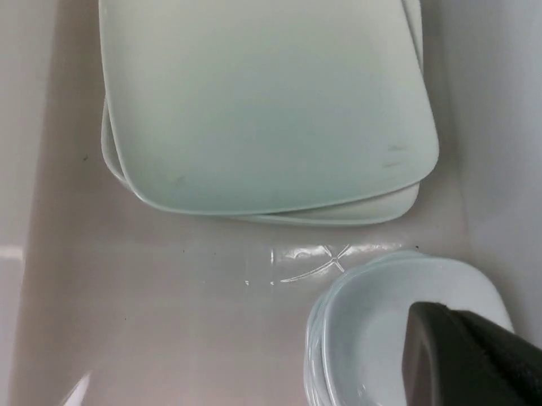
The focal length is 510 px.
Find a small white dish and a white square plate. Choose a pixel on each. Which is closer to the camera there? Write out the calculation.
Small white dish: at (370, 338), depth ≈ 33.5 cm
White square plate: at (264, 101), depth ≈ 40.0 cm
Comparison: 33.5 < 40.0
Closer to the camera: small white dish
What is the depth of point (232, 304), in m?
0.369
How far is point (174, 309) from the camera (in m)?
0.362
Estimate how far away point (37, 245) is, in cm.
36.3
